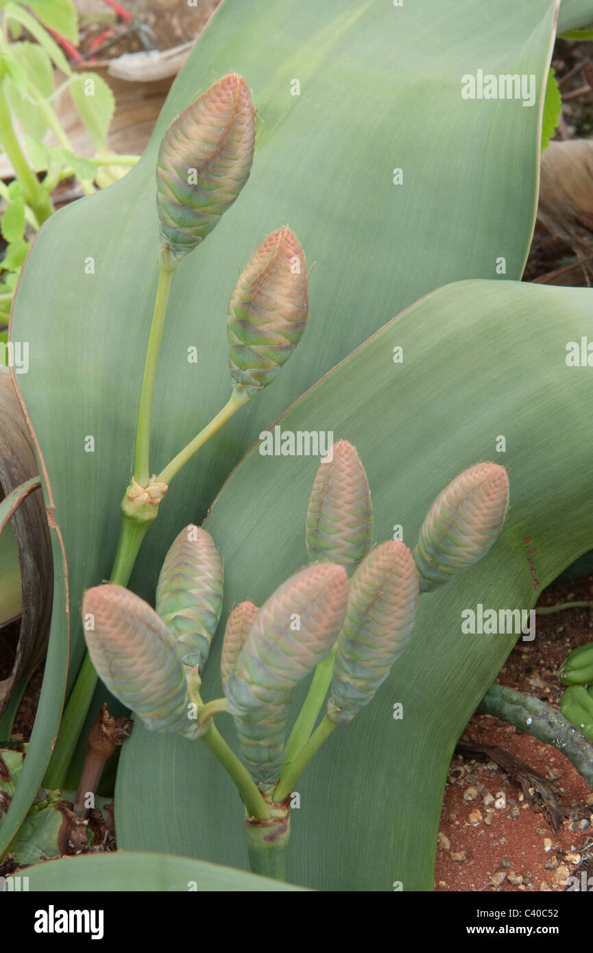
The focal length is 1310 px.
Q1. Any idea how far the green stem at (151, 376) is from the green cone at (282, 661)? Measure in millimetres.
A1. around 121 mm

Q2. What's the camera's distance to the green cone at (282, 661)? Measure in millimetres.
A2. around 301 mm

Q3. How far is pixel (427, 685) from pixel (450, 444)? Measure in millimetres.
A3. around 78 mm

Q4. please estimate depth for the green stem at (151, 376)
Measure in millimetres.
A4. around 390 mm

